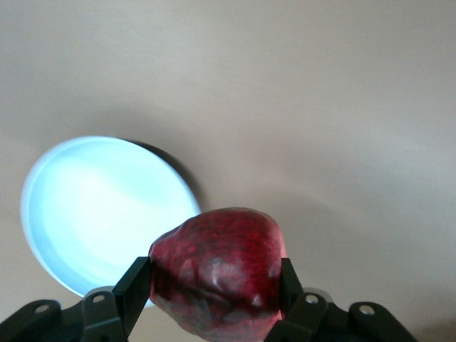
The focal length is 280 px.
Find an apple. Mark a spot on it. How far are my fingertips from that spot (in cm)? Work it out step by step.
Where the fingertips would meet: at (212, 278), depth ≈ 16.4 cm
Apple: at (216, 274), depth ≈ 12.8 cm
Forward = object depth − fingertip depth = 12.8 − 16.4 = -3.6 cm
Right of the fingertips ≈ 0.4 cm
Down from the fingertips ≈ -1.5 cm
Distance = √(forward² + right² + down²) = √((-3.6)² + 0.4² + (-1.5)²) = 3.9 cm
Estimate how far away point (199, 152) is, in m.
0.295
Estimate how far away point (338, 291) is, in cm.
32.1
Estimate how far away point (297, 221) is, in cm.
30.5
